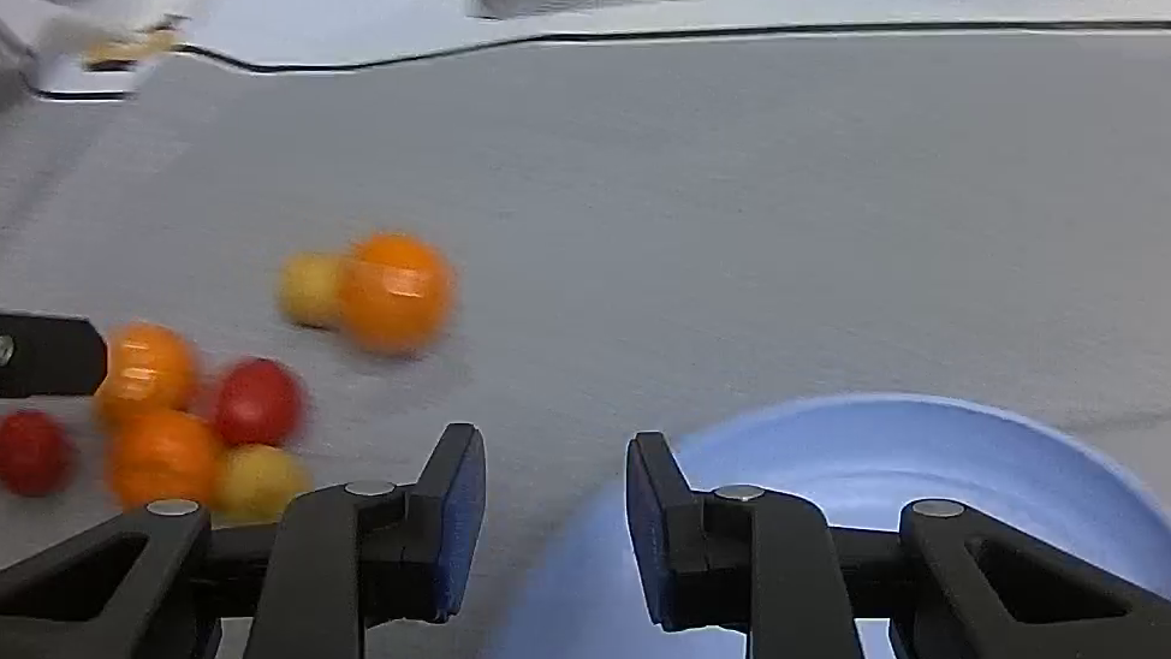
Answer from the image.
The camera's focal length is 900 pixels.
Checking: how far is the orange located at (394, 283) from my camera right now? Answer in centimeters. 27.9 centimeters
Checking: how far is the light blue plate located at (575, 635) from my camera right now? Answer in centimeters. 21.3 centimeters
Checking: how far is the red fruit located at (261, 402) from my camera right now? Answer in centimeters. 26.4 centimeters
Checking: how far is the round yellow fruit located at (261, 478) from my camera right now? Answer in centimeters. 24.6 centimeters
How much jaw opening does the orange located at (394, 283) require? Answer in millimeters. 37 millimeters
